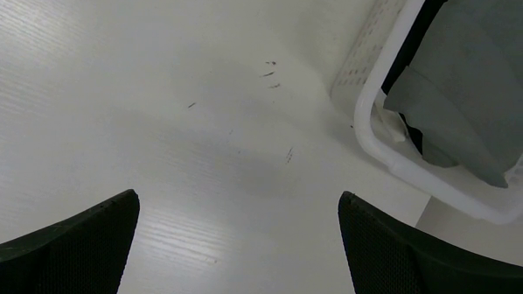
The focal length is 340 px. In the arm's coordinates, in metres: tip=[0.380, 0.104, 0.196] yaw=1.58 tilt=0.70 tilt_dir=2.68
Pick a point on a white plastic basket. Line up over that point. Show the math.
White plastic basket: pixel (376, 143)
Going straight down, the gripper lands at: (174, 125)
Error right in the image ≈ 0.142 m
Error up in the image ≈ -0.005 m
Image right, in the arm's axes = (cos(yaw), sin(yaw)) = (cos(1.58), sin(1.58)) = (-0.009, 1.000)
Image up, in the arm's axes = (-sin(yaw), cos(yaw)) = (-1.000, -0.009)
Move = error right · image right + error up · image up = 0.142 · (-0.009, 1.000) + (-0.005) · (-1.000, -0.009) = (0.004, 0.142) m
New position = tip + move = (0.380, 0.104) + (0.004, 0.142) = (0.384, 0.246) m
Length of the move = √(0.004² + 0.142²) = 0.142 m
Lined up already (within 0.02 m)? 0.142 ≥ 0.02, so no
